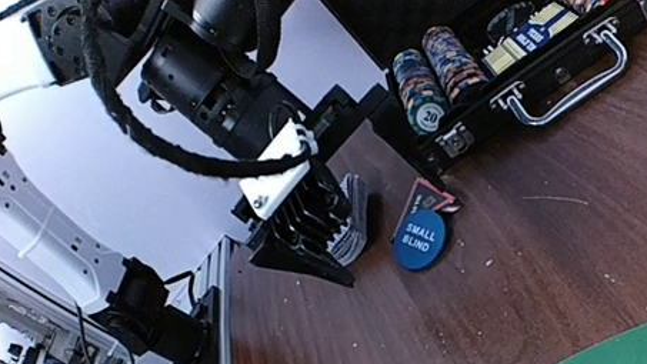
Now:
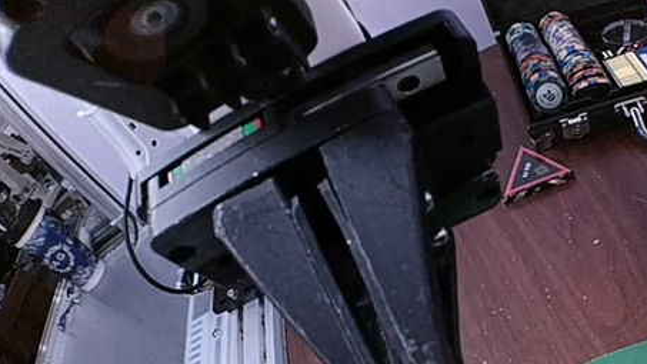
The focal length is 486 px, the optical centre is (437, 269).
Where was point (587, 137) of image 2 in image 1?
[475, 148]
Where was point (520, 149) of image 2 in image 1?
[415, 184]
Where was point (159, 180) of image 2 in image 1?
moved
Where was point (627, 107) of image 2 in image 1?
[503, 98]
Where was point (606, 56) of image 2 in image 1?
[486, 53]
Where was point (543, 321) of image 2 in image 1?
out of view
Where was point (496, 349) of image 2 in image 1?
out of view
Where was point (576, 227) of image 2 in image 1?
[468, 253]
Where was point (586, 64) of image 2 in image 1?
[456, 70]
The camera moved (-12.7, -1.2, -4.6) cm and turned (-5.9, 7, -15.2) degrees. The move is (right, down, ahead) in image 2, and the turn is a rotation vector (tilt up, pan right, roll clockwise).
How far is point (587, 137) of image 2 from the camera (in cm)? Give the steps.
Same point in image 1: (475, 148)
Lens distortion: too large to triangulate
Depth by eye ≈ 44.2 cm
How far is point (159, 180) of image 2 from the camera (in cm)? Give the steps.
Same point in image 1: it moved, so can't triangulate
Depth by eye ≈ 11.3 cm
